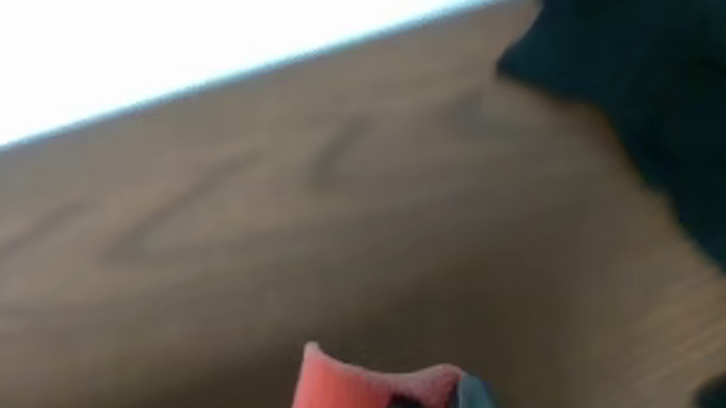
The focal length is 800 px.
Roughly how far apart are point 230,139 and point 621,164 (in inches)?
9.84

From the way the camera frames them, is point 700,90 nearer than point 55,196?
Yes

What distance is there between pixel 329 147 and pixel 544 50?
148 millimetres

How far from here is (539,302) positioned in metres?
0.438

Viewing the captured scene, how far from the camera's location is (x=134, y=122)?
1.840 feet

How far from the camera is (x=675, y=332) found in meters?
0.412

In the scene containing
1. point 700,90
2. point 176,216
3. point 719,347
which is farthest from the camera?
point 176,216

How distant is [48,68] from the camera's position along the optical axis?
510 millimetres

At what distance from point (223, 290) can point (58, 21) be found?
18.4cm

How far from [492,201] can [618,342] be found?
107 millimetres

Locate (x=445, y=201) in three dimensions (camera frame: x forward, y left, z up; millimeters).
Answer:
(476, -50, 2)

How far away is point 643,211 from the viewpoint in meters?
0.441

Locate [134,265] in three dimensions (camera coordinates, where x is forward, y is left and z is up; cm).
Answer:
(51.7, 14.0, -3.7)

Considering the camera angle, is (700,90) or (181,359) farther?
(181,359)

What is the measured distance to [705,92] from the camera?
1.411 feet

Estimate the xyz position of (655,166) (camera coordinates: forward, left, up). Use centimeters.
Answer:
(43.9, -16.5, 2.1)

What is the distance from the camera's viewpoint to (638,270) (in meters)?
0.429

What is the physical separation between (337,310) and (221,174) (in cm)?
12.5

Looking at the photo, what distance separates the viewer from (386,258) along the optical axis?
0.473 meters

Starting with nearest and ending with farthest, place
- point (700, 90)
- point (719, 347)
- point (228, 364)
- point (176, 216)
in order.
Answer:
point (719, 347)
point (700, 90)
point (228, 364)
point (176, 216)

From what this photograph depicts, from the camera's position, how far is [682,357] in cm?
40.6

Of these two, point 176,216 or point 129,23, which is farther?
point 176,216

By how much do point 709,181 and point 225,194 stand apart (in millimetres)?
291
